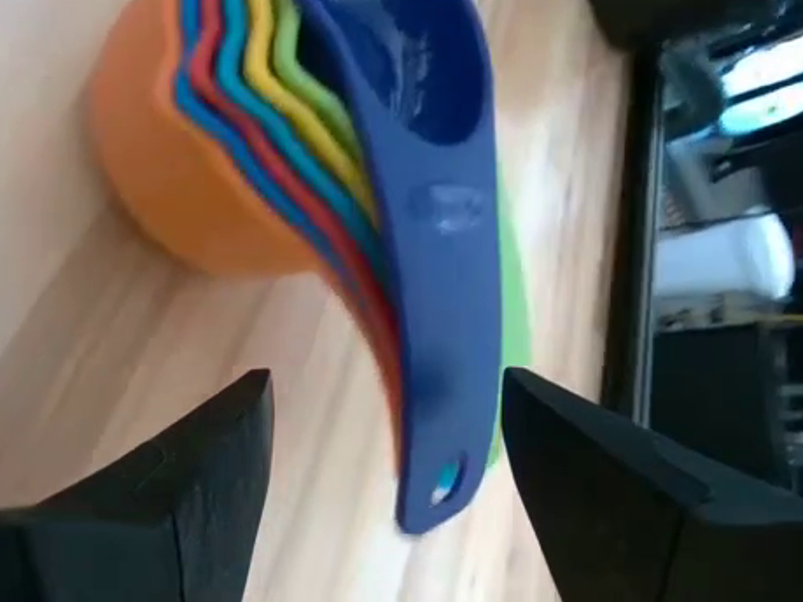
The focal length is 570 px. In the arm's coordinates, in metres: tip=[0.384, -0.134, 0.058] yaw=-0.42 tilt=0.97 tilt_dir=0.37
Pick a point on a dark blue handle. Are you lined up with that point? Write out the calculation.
Dark blue handle: pixel (446, 324)
Spot straight below the gripper: (394, 389)
Offset right in the picture ~ 0.005 m
Offset up in the picture ~ 0.012 m
Picture right, in the arm's axes = (cos(yaw), sin(yaw)) = (cos(-0.42), sin(-0.42)) = (0.913, -0.408)
Picture up, in the arm's axes = (-sin(yaw), cos(yaw)) = (0.408, 0.913)
Move = offset right * picture right + offset up * picture up = 0.005 * (0.913, -0.408) + 0.012 * (0.408, 0.913) = (0.009, 0.009) m
Target = tip + move = (0.384, -0.134) + (0.009, 0.009) = (0.393, -0.125) m
Length of the move = sqrt(0.009**2 + 0.009**2) = 0.013 m
Lined up (within 0.02 m)? 0.013 < 0.02, so yes
